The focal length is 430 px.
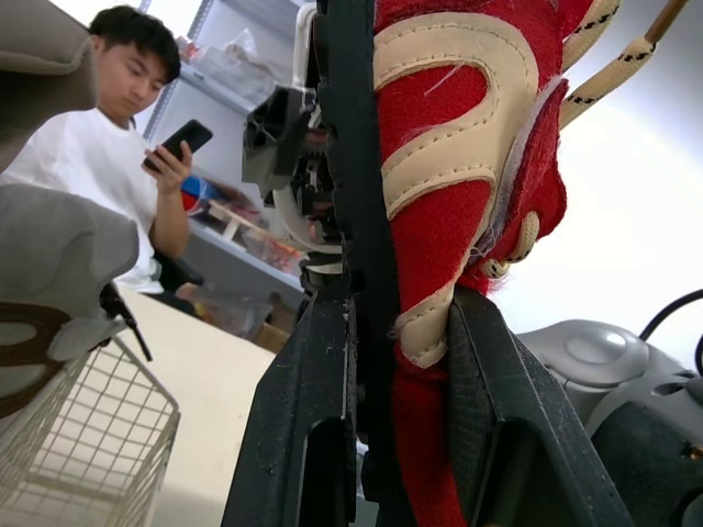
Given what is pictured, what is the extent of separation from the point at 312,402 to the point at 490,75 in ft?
0.214

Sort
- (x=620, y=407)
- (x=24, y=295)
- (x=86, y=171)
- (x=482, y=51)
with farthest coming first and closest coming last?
(x=86, y=171), (x=620, y=407), (x=24, y=295), (x=482, y=51)

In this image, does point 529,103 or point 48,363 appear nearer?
point 529,103

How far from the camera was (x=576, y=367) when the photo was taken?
260 mm

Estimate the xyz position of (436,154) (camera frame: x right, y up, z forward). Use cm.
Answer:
(1.5, 1.9, 7.7)

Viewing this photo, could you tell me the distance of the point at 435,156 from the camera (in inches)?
3.05

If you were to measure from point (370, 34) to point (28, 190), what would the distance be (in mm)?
167

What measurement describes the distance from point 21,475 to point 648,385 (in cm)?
39.3

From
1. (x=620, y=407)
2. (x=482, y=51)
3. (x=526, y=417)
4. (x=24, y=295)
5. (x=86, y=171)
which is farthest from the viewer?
(x=86, y=171)

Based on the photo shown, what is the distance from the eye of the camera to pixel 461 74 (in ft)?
0.262

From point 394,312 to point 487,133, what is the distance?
1.45 inches

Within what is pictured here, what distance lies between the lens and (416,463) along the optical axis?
0.082 m

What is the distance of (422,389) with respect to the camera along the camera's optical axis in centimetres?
7.9

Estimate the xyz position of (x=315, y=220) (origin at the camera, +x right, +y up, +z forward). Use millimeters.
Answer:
(-15, 16, 164)

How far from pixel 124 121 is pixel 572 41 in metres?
1.199

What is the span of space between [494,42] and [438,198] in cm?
3.2

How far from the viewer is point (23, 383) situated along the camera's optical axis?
18.3cm

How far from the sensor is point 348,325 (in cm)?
7.5

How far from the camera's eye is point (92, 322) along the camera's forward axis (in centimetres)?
19.3

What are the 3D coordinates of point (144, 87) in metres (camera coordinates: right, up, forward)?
(-0.511, 0.422, 1.042)

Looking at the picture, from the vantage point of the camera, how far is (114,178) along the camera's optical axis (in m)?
0.993

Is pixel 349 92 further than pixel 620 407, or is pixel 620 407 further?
pixel 620 407
